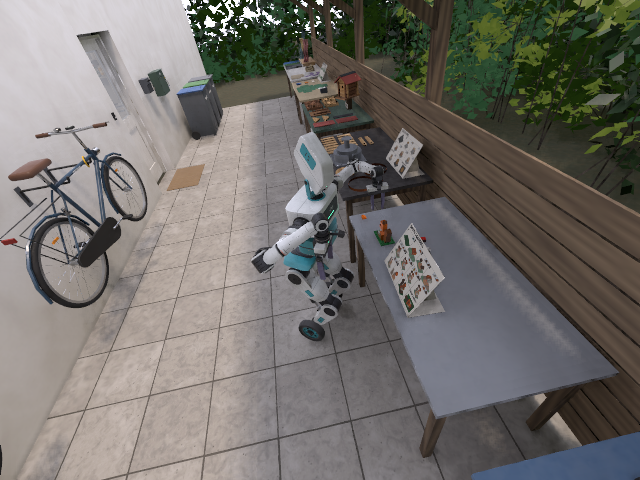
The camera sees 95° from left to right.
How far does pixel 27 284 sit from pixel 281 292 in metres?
1.867

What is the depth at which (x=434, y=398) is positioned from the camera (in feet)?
3.846

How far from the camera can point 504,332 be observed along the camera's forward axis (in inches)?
53.01

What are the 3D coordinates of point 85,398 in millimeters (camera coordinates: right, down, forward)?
(-1724, 1165, 2141)

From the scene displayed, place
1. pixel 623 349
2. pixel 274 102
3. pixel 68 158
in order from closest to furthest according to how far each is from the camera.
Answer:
pixel 623 349 < pixel 68 158 < pixel 274 102

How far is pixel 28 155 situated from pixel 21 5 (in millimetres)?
1450

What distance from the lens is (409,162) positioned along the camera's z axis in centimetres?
239.7

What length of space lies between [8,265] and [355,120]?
348.5 centimetres

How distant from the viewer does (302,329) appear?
7.263 ft

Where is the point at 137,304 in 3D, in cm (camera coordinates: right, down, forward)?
(-175.5, 62.0, 279.9)

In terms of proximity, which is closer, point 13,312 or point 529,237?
point 529,237

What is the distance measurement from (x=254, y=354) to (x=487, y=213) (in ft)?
6.342

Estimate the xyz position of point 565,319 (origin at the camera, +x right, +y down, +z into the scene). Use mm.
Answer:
(1144, 371, 1357)

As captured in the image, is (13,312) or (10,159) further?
(10,159)

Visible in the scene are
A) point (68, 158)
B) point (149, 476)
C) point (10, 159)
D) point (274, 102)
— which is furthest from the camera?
point (274, 102)

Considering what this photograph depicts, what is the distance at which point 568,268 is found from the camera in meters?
1.364

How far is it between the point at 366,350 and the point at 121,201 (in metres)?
3.253

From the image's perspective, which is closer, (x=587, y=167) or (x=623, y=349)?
(x=623, y=349)

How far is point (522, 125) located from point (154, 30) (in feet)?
22.831

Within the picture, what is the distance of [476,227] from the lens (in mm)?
2021

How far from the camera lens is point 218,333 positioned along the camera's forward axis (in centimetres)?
243.0

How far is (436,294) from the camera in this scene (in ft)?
5.104

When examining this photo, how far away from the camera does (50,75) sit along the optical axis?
9.019 ft
